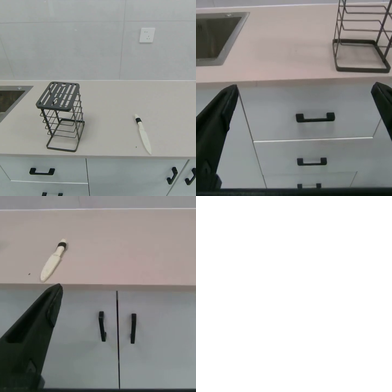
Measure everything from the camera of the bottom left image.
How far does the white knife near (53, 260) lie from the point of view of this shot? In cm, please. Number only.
43.8
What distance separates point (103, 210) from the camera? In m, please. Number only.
0.730
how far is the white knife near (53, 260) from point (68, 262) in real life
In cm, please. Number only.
3.5
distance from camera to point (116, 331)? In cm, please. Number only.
48.7
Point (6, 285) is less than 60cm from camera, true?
Yes
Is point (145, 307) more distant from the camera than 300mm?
Yes
